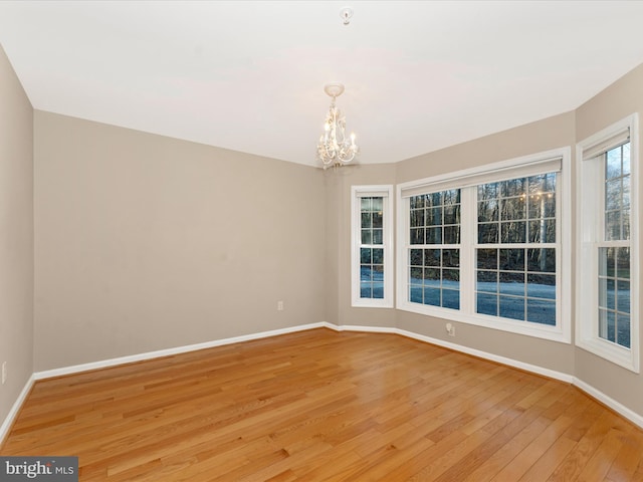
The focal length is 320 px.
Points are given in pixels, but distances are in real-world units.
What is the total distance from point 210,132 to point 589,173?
12.7 ft

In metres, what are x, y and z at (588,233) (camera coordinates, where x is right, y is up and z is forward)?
(2.42, 0.07, 2.92)

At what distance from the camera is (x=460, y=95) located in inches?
111

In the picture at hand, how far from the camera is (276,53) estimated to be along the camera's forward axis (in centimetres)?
222

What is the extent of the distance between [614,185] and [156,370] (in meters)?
4.65

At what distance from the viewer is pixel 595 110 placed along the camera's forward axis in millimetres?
2768

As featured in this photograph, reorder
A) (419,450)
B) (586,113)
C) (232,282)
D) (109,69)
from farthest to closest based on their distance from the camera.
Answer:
(232,282) → (586,113) → (109,69) → (419,450)

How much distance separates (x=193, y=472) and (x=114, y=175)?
9.94 feet

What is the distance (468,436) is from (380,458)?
695 millimetres

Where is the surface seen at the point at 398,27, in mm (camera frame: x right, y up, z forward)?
(466, 1295, 1951)

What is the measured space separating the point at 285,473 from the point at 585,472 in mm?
1737

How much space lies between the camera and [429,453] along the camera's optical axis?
202 cm

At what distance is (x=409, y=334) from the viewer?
4570 mm

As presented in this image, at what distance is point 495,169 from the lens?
363cm

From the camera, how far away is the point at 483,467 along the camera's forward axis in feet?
6.24

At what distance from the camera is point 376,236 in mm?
4996

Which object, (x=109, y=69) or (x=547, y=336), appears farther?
(x=547, y=336)

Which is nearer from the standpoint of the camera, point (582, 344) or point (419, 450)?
point (419, 450)

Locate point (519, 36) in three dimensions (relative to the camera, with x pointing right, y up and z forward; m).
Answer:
(1.25, 1.29, 2.03)

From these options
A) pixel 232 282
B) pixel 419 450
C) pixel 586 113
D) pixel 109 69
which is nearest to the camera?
pixel 419 450

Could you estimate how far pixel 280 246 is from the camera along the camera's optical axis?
15.8 ft

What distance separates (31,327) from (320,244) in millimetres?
3576

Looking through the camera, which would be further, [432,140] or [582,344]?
[432,140]
